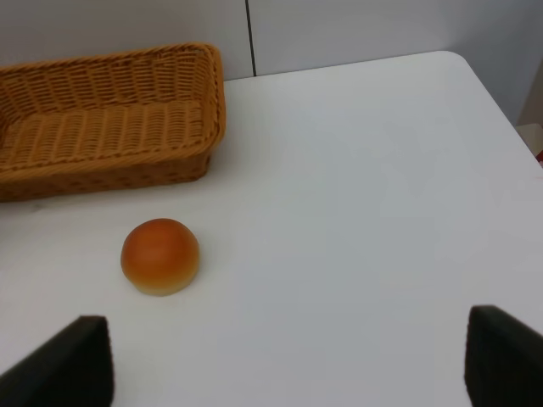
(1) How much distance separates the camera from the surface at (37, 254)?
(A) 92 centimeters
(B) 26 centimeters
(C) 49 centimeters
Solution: (C)
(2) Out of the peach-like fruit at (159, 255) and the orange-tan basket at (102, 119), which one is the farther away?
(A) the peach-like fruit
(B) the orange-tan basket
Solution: (B)
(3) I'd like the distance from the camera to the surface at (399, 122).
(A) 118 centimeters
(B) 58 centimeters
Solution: (B)
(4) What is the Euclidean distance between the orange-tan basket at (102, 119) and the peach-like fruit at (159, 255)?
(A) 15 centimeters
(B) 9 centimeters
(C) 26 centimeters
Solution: (C)
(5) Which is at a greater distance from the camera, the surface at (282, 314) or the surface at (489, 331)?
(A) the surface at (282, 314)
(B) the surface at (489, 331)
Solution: (A)
